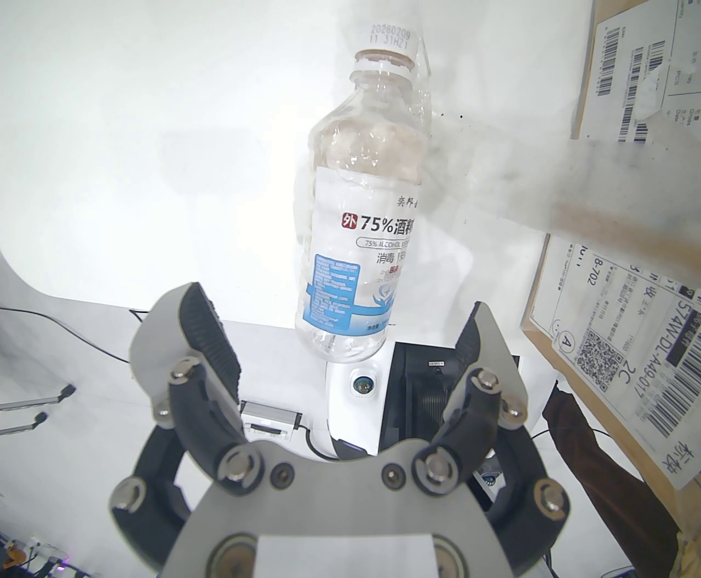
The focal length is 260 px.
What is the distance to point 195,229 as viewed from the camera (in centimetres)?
20.2

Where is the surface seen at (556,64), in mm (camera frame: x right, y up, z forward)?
(131, 136, 142)

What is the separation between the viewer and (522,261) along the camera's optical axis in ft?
0.664

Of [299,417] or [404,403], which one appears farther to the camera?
[299,417]

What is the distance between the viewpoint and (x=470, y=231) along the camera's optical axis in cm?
19.4

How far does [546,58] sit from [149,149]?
0.263 meters

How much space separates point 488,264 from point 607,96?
4.74 inches

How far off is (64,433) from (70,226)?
1.965 metres

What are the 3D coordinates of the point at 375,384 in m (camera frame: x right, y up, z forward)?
(0.084, -0.218, 0.606)

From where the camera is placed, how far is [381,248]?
0.428 ft

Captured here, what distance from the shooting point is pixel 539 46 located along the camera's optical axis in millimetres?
138

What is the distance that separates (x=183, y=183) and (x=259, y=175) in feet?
0.191

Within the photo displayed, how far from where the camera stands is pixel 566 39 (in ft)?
0.442

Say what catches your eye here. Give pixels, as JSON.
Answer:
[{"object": "clear alcohol bottle", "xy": [360, 218]}]

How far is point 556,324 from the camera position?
7.28 inches

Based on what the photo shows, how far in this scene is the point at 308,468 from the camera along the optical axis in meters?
0.061

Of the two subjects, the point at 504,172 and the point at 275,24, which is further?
the point at 504,172

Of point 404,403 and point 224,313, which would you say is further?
point 404,403
